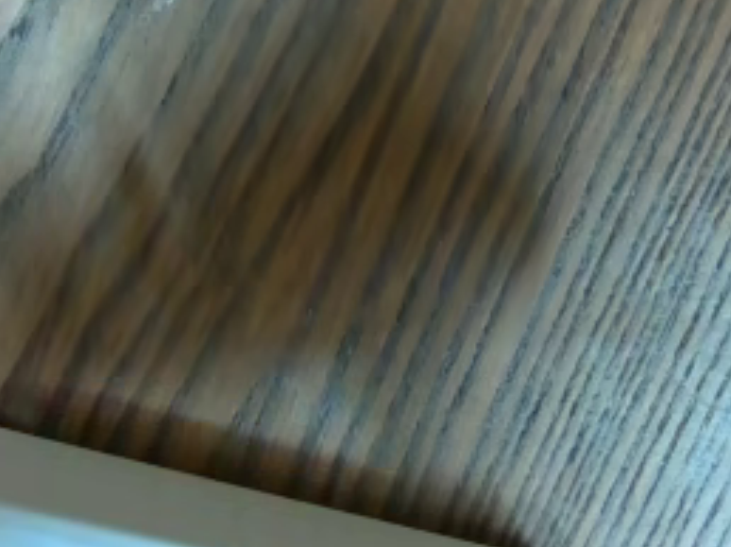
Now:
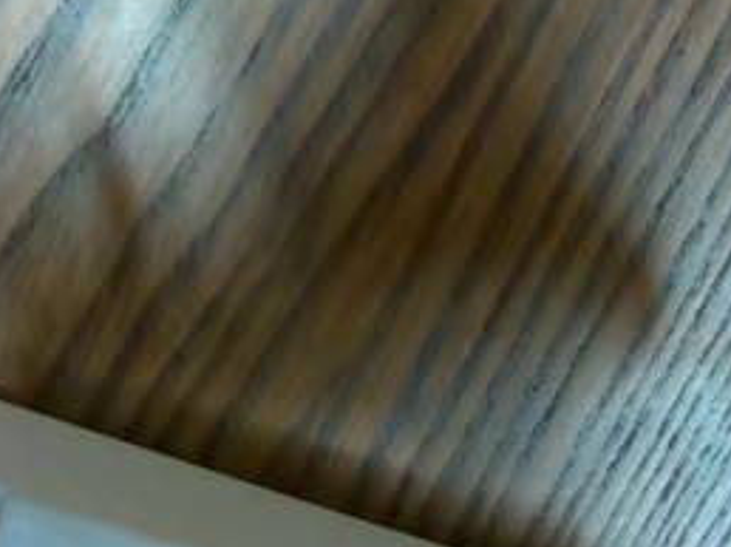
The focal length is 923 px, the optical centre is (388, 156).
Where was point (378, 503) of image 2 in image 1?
[314, 485]
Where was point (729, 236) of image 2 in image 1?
[607, 221]
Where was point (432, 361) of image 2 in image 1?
[353, 352]
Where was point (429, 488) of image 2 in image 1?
[359, 468]
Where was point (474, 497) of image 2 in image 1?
[401, 473]
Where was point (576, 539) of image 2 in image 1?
[496, 504]
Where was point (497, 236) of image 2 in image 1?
[402, 235]
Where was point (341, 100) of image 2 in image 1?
[253, 123]
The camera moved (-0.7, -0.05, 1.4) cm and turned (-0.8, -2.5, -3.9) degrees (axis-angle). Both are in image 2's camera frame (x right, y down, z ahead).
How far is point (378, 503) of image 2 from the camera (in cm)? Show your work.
In image 1: (314, 485)
Lens distortion: small
With the camera's turn undone = (314, 485) rotated by (0.8, 2.5, 3.9) degrees = (333, 465)
Disparity in x = 333 - 378 = -45 px
Pixels from centre = 333 - 388 = -55 px
Depth = (focal length * move right - pixels from centre * move ahead) / disparity = (923 * (-0.7) - (-55) * 1.4) / (-45) = (-646.1 - (-77)) / (-45) = -569.1 / (-45) = 12.6 cm
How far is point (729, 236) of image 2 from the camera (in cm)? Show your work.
In image 1: (607, 221)
Lens distortion: small
With the camera's turn undone = (607, 221) rotated by (0.8, 2.5, 3.9) degrees = (645, 225)
Disparity in x = 645 - 729 = -84 px
Pixels from centre = 645 - 388 = 257 px
Depth = (focal length * move right - pixels from centre * move ahead) / disparity = (923 * (-0.7) - 257 * 1.4) / (-84) = (-646.1 - 359.8) / (-84) = -1005.9 / (-84) = 12.0 cm
